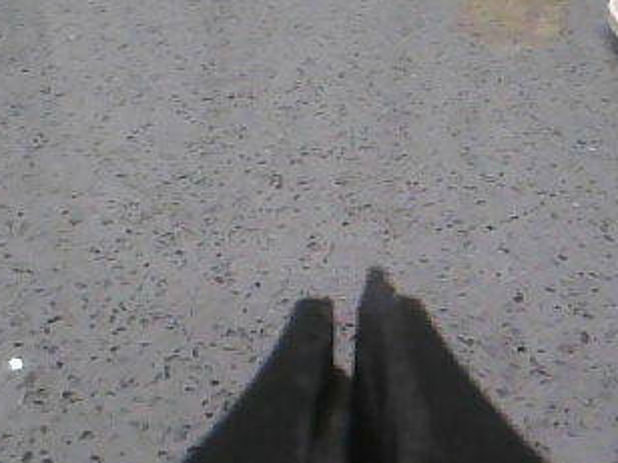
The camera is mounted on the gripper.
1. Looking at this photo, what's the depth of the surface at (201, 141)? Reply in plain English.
That's 12.6 inches.
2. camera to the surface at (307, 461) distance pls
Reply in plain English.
Its depth is about 3.3 inches.
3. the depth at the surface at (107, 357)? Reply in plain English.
It's 9.0 inches away.
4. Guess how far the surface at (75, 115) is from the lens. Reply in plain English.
Roughly 13.2 inches.
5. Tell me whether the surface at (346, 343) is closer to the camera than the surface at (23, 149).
yes
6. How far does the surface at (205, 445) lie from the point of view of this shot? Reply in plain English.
Its depth is about 3.4 inches.
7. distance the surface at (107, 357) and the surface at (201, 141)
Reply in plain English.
roughly 4.3 inches
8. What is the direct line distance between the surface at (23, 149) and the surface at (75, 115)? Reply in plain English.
About 1.1 inches.
